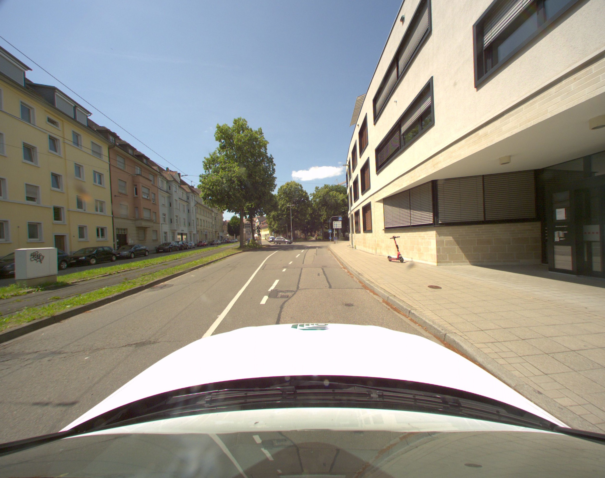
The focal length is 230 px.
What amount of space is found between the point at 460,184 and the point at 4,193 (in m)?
28.2

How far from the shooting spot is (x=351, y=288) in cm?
654

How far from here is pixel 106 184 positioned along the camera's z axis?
2669cm

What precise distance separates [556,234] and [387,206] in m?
7.17

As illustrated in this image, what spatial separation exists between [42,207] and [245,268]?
20119mm

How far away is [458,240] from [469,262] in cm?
91

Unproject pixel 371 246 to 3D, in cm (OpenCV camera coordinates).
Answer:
(456, 59, 1601)

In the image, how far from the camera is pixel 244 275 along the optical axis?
9.58 m

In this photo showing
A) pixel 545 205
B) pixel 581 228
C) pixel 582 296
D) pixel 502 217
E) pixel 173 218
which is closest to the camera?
pixel 582 296

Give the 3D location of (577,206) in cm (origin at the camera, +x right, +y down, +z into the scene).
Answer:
(715, -82, 597)

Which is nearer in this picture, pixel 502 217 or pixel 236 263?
pixel 502 217

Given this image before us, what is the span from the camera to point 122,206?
29886 mm

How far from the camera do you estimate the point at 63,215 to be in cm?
2077

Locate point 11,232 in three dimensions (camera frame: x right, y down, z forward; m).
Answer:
(-21.07, -0.36, 16.13)

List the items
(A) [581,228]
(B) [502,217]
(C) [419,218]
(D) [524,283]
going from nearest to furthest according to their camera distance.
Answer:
(D) [524,283] < (A) [581,228] < (B) [502,217] < (C) [419,218]

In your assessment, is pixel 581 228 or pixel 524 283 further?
pixel 581 228

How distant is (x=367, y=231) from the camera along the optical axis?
55.8ft

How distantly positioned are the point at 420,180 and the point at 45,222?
1103 inches

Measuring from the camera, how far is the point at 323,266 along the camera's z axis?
11617 millimetres

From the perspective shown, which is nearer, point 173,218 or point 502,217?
point 502,217

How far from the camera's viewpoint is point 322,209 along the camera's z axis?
6296cm

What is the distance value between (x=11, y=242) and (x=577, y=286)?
95.3 ft

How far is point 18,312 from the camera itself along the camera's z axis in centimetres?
554
